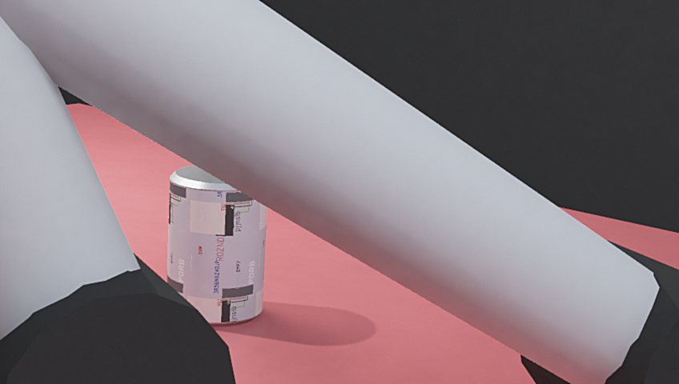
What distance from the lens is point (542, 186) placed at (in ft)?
12.91

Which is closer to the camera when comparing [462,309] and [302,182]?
[302,182]

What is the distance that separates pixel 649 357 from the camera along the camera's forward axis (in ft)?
1.93

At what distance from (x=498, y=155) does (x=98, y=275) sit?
3.57 meters

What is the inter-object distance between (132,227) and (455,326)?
36.9 centimetres

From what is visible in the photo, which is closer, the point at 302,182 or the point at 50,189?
the point at 50,189

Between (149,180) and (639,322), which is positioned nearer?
(639,322)

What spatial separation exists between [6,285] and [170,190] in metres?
0.45

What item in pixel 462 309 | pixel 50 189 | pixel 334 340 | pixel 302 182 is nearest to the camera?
pixel 50 189

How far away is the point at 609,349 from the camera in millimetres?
598

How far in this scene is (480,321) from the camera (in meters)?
0.58

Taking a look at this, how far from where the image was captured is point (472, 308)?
0.57m

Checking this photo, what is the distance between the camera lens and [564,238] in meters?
0.58

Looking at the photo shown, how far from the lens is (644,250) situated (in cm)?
119.4

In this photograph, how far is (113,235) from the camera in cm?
47.8

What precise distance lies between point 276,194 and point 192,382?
0.09 metres

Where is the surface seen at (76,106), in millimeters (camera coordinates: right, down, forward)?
(-386, -125, 1790)

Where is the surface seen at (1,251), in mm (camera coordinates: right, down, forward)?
(-124, 22, 447)

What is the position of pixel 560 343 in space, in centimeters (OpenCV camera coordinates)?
(10.7, 7.3, 59.0)

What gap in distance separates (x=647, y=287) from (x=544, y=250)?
0.259 feet

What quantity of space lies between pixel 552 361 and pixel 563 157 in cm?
334.5

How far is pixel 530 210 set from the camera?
1.855 ft

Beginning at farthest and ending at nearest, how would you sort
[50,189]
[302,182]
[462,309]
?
1. [462,309]
2. [302,182]
3. [50,189]
